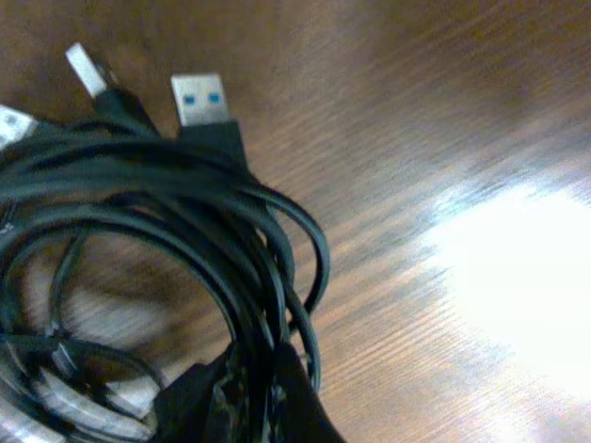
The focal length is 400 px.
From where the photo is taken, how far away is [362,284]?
14.4 cm

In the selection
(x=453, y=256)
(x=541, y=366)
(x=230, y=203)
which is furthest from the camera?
(x=541, y=366)

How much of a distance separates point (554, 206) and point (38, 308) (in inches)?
7.16

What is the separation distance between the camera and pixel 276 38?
0.380 ft

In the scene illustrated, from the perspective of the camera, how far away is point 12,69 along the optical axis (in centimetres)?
10.4

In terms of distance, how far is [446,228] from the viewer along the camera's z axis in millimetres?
144

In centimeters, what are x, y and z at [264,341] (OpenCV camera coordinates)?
(-0.8, 3.0, 10.0)

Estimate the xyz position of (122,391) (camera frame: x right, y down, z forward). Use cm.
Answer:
(-6.1, 6.0, 13.7)

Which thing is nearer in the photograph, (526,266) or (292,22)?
(292,22)

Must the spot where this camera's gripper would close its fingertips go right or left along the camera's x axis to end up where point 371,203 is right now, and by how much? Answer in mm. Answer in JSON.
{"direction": "right", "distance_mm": 32}

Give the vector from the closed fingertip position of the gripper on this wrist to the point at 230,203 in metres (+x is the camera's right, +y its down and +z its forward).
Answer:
(-0.009, -0.038, 0.001)

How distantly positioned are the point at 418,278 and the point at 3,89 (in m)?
0.14

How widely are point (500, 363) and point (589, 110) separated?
10.0 cm

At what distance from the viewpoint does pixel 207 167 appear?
3.88 inches

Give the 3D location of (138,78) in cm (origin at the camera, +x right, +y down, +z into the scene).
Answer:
(-4.5, -4.1, 11.1)

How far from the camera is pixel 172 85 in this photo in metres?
0.11

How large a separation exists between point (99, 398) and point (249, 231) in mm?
88

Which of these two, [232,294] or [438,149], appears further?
[438,149]

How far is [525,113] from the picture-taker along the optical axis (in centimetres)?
13.8

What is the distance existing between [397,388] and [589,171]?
0.11 meters

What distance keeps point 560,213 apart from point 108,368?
171 mm

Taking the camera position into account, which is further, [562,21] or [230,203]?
[562,21]

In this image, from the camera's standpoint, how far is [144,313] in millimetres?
131

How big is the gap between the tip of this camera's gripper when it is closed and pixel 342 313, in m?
0.06

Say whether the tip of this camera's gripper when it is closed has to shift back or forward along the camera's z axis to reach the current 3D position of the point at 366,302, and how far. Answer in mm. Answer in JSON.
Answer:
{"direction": "forward", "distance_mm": 51}

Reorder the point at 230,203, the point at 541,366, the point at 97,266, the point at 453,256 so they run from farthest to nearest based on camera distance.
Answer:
1. the point at 541,366
2. the point at 453,256
3. the point at 97,266
4. the point at 230,203

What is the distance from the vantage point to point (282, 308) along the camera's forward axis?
0.10m
